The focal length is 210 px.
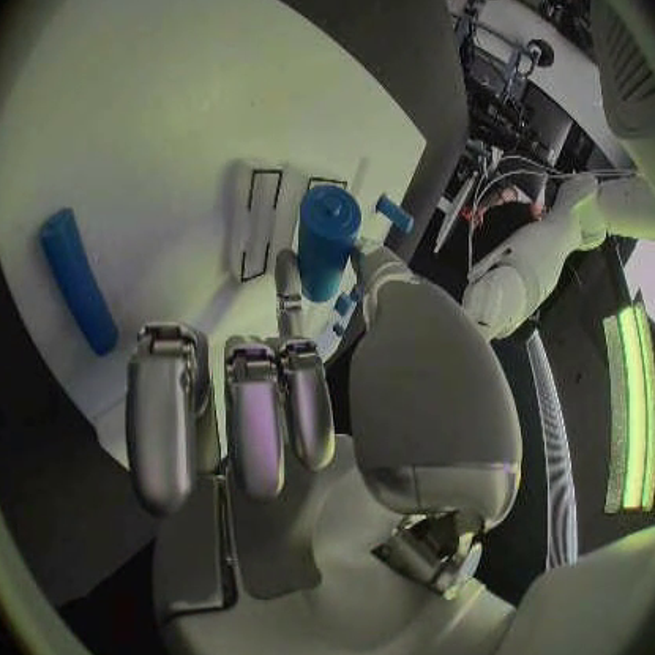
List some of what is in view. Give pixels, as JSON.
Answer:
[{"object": "blue plastic cylinder", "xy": [324, 240]}]

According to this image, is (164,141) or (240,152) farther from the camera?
(240,152)

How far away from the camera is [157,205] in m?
0.07

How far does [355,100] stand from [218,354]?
0.606 feet

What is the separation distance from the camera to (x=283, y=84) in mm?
77

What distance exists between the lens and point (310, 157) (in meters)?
0.12

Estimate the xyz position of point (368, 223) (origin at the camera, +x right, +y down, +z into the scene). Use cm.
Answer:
(4.9, -9.9, 23.5)

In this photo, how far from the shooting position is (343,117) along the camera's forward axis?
117 millimetres

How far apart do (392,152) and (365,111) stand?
0.08 meters

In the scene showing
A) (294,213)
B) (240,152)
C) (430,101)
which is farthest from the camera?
(430,101)

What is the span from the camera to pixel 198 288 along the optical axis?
10.9 cm

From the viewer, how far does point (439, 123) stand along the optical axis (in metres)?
0.24

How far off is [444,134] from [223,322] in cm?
41.8

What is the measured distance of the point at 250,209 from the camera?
0.318 ft

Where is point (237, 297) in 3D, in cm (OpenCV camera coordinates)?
(-6.4, -1.7, 14.1)

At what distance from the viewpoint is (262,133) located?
8.7 cm

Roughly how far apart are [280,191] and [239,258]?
3.8cm
